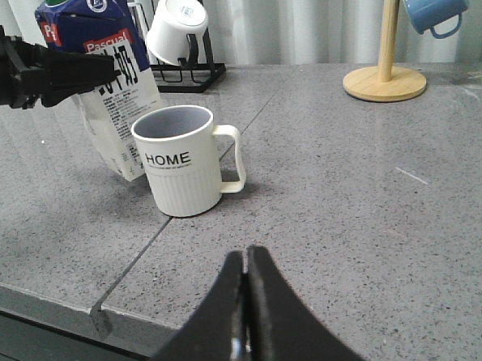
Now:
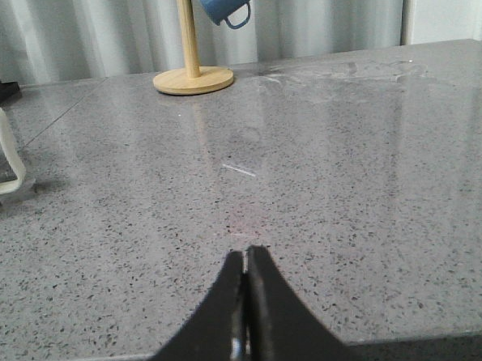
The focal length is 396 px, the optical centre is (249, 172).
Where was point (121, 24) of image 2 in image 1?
[320, 16]
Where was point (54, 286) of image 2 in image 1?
hidden
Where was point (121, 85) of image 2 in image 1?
[309, 74]
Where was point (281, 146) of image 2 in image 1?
[472, 193]
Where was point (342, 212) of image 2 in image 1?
out of view
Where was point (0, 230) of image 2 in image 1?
[228, 224]
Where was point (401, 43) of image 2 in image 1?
out of view
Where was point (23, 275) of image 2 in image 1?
hidden
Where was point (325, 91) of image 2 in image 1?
out of view
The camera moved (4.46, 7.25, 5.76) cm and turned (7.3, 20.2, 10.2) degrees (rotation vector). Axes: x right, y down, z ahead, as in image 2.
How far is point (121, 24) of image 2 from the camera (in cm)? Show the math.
Match in image 1: (320, 16)
Lens distortion: small
Without the rotation = (320, 16) rotated by (-7.3, -20.2, -10.2) degrees = (156, 73)
Disparity in y = 73 - 24 = 49 px
Pixels from centre = 73 - 172 = -99 px
Depth = (focal length * move down - pixels from centre * move ahead) / disparity = (396 * 7.25 - (-99) * 5.76) / 49 = (2871 - (-570.24)) / 49 = 3441.24 / 49 = 70.2 cm
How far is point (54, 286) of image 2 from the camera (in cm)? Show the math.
Match in image 1: hidden, so can't triangulate
Depth ~ 23.1 cm
